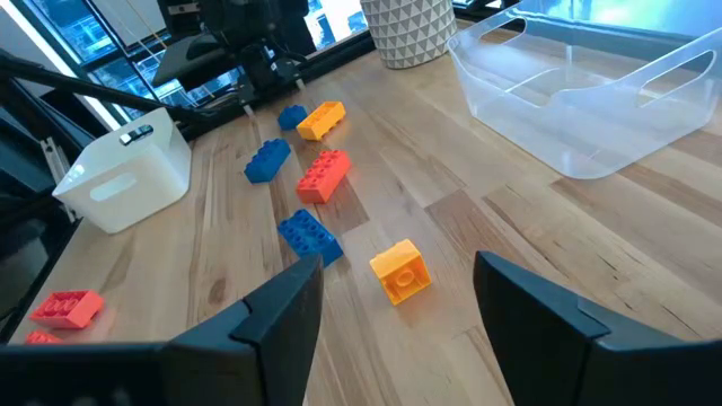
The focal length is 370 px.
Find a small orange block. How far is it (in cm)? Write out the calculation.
Location: (402, 271)
Opposite edges: (389, 248), (415, 293)
Apparent size = √((415 − 389)² + (293 − 248)²) = 52 px
Actual size ≈ 3.7 cm
Depth = focal length × actual size / apparent size = 370 × 3.7 / 52 = 26.3 cm
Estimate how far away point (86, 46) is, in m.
3.167
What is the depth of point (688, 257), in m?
0.211
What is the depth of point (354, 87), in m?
0.610
